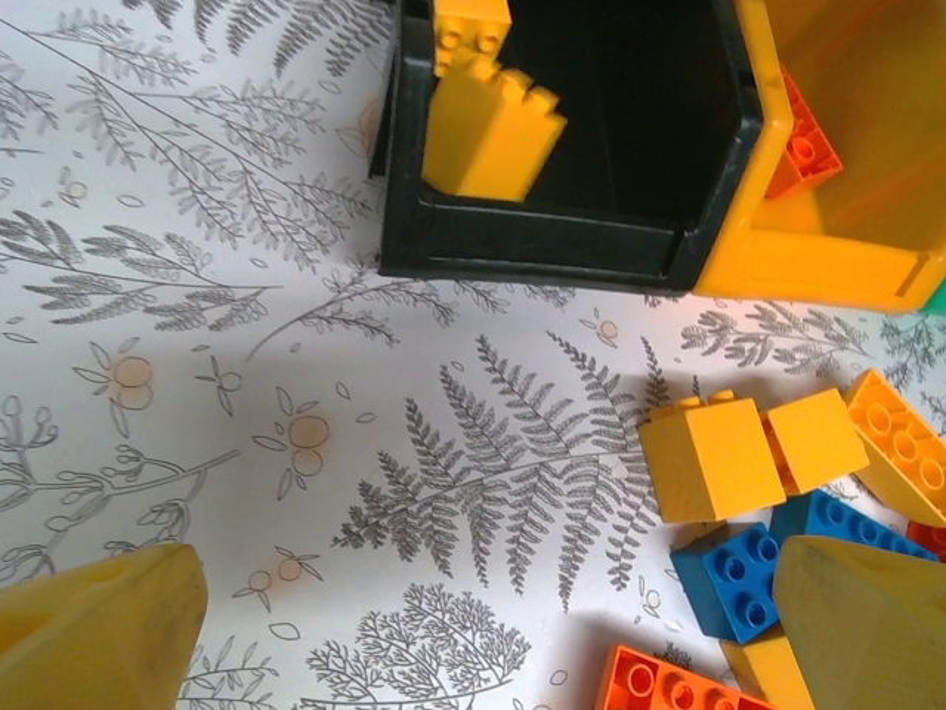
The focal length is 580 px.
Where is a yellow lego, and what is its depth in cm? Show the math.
Position in the image: (711, 465)
Endpoints: (693, 398), (726, 516)
Apparent size = √((726 - 693)² + (516 - 398)²) = 123 px
True size ≈ 4.2 cm
Depth = focal length × true size / apparent size = 580 × 4.2 / 123 = 19.8 cm
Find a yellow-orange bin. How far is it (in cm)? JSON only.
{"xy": [889, 111], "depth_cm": 26.2}
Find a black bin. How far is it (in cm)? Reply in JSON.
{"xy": [652, 80], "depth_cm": 23.3}
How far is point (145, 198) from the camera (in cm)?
19.9
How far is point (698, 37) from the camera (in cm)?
20.6
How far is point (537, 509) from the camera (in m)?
0.208
